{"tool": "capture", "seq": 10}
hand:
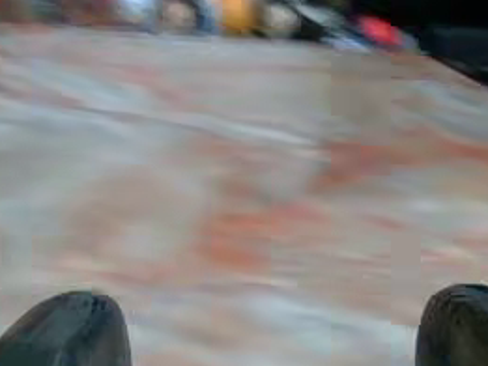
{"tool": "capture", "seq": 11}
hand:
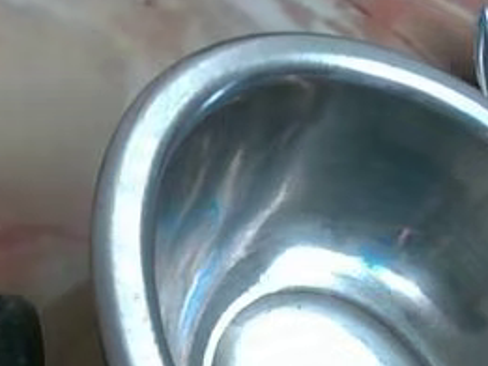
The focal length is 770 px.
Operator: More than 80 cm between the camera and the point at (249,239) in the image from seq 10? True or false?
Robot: False
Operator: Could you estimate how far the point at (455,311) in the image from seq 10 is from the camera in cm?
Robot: Roughly 9.4 cm
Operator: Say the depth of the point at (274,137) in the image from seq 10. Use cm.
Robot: Roughly 58.1 cm
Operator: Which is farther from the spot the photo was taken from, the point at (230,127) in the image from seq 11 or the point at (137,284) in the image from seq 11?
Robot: The point at (230,127) in the image from seq 11
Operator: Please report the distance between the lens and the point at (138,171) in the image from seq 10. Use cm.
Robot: Roughly 46.5 cm
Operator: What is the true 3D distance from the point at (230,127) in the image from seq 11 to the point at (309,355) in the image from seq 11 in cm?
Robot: Roughly 5.0 cm
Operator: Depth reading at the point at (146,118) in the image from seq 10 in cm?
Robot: Roughly 57.7 cm
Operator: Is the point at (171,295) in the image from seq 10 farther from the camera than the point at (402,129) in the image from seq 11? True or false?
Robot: True
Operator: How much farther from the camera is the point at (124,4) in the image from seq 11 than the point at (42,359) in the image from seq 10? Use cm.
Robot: 13.1 cm
